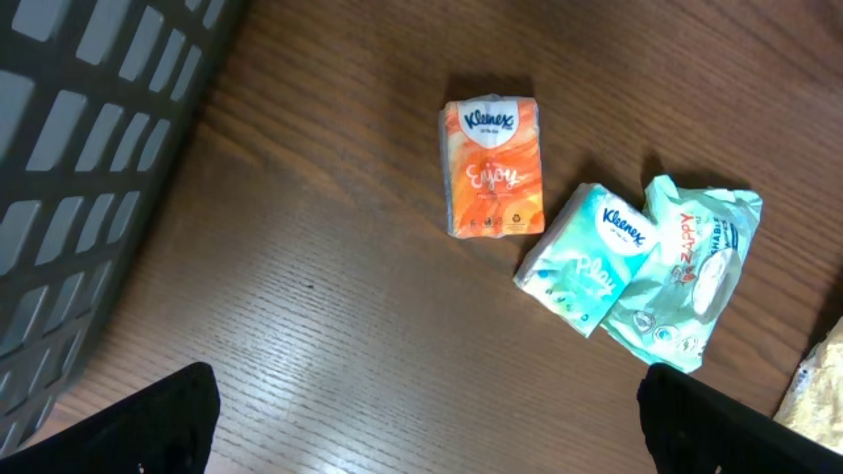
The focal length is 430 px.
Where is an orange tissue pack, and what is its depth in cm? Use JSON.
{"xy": [491, 167], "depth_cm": 23.1}
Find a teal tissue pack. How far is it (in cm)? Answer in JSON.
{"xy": [584, 257], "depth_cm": 23.9}
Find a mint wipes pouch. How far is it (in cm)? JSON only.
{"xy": [685, 269], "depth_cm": 24.3}
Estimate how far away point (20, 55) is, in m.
0.10
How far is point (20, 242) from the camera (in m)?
0.14
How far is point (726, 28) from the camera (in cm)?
26.4
